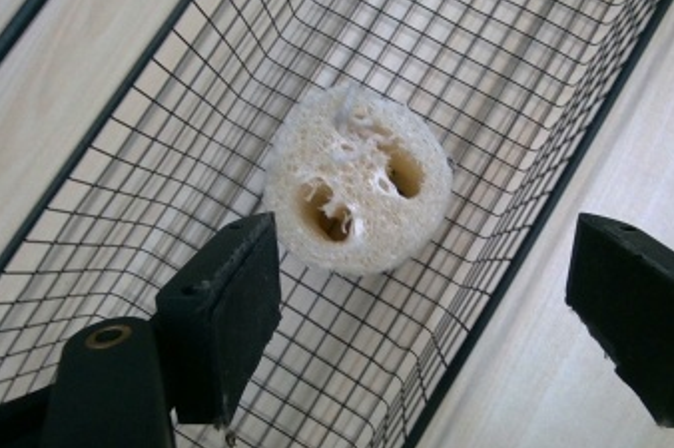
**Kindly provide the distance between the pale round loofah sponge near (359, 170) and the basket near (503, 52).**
about 13.3 cm

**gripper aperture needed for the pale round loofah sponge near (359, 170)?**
about 5.9 cm

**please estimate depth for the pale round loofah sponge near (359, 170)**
about 14.0 cm

